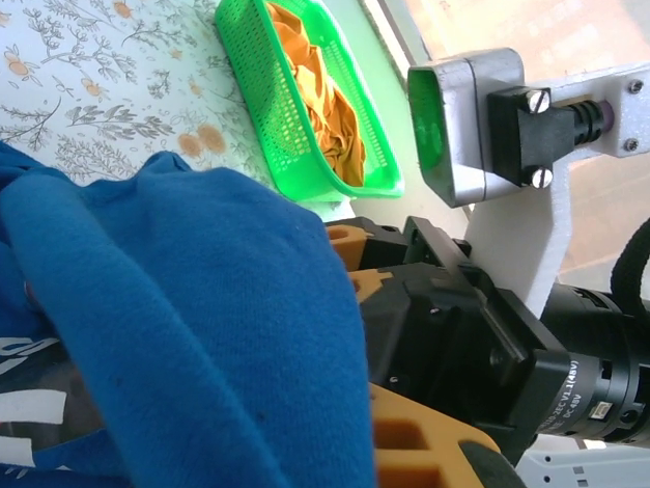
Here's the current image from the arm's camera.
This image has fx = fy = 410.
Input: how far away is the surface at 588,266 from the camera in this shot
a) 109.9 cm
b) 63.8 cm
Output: b) 63.8 cm
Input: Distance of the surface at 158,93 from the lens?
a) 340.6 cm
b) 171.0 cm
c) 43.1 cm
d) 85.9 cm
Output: c) 43.1 cm
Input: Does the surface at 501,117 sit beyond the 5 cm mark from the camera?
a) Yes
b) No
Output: a) Yes
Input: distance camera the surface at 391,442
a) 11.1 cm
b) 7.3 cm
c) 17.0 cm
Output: b) 7.3 cm
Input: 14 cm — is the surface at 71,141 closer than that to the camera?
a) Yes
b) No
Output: b) No
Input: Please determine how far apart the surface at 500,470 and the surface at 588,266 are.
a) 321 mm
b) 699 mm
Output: b) 699 mm
